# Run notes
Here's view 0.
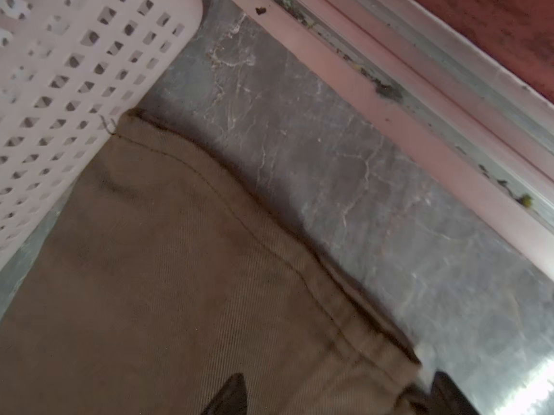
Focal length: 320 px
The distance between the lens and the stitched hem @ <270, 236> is eighteen centimetres.
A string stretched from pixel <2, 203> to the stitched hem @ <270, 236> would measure fourteen centimetres.
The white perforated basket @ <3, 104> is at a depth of fourteen centimetres.
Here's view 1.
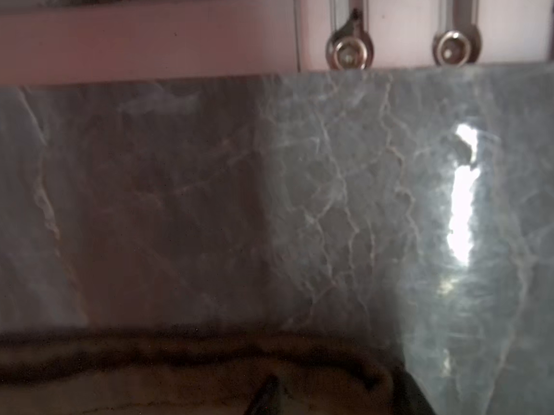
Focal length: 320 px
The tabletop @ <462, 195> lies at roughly seven centimetres from the camera.
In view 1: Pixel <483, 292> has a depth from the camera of eight centimetres.
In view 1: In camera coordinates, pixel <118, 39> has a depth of ten centimetres.
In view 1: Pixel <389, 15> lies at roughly eight centimetres from the camera.
